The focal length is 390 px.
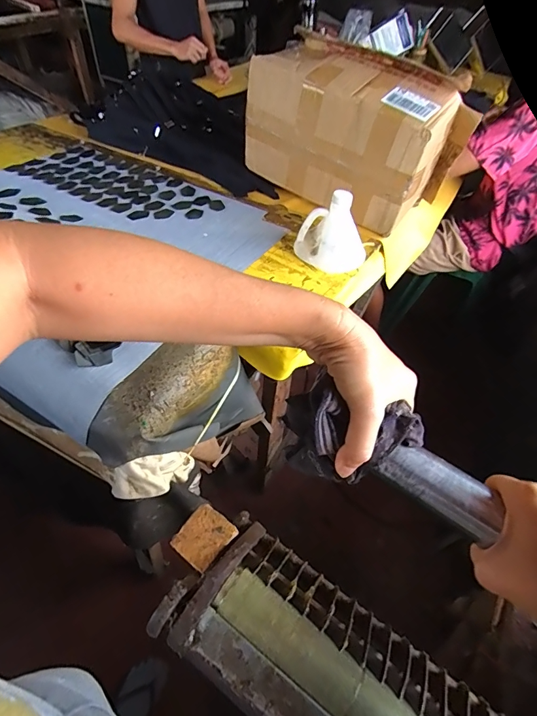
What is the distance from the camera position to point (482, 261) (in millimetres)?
1389

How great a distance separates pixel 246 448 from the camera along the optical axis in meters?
1.492

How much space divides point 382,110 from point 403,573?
1.087 meters

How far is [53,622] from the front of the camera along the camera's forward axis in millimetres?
1029

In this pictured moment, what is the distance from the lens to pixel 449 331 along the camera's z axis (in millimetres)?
1587

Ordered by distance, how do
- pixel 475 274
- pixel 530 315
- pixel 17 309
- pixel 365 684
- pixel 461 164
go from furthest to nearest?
1. pixel 475 274
2. pixel 530 315
3. pixel 461 164
4. pixel 365 684
5. pixel 17 309

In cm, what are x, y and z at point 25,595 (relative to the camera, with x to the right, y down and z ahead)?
(-64.2, 62.6, 102.0)

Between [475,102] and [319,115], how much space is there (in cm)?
149.9

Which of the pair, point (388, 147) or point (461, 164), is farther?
point (461, 164)

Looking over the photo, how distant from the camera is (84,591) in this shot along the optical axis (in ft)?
3.525

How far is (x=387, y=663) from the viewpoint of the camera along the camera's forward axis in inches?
10.48

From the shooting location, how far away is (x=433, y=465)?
0.286 meters

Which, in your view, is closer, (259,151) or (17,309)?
(17,309)

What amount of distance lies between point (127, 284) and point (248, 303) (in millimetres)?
74

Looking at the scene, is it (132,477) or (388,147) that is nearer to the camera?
(132,477)

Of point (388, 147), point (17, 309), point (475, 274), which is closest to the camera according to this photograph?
point (17, 309)

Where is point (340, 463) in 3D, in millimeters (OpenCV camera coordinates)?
(53, 78, 286)

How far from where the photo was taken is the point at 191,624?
0.268 m

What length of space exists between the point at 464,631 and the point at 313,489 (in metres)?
0.818

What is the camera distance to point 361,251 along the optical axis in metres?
0.863

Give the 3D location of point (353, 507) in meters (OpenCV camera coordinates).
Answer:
(0.319, 0.562, 1.456)

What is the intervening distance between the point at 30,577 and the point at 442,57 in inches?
117.07
